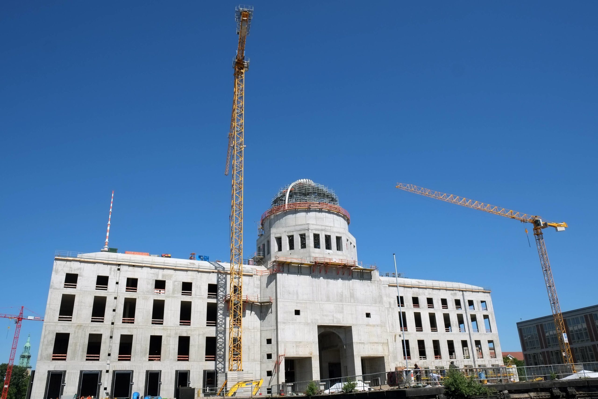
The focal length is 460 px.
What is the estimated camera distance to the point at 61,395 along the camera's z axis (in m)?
53.4

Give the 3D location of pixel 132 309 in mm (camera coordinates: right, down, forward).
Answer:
(-24914, 16434, 69000)

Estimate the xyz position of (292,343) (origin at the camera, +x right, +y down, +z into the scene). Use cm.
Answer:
(-93, 2010, 6419)

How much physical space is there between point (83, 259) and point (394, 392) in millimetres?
43685

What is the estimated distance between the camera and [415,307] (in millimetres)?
79312

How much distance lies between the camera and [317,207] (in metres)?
75.1

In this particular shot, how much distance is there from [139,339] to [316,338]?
24031 mm

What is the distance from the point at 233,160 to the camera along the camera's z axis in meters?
74.1

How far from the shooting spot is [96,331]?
2285 inches

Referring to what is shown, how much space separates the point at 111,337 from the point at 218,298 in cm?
1464

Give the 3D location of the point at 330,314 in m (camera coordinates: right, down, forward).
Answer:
(4.59, 16.98, 67.81)

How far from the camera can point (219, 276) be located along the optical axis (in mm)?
67312

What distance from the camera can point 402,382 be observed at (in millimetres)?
40688

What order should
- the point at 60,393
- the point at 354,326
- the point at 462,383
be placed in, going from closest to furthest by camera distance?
the point at 462,383 → the point at 60,393 → the point at 354,326

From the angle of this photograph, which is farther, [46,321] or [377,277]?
[377,277]

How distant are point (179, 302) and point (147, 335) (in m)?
5.97

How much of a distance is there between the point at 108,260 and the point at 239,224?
19.1m

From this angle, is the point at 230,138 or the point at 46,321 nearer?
the point at 46,321

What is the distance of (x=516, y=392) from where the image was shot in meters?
40.4

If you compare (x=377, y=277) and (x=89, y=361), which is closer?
(x=89, y=361)

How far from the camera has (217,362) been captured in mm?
61812

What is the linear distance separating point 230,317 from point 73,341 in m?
19.6

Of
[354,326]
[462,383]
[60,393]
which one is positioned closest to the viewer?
[462,383]
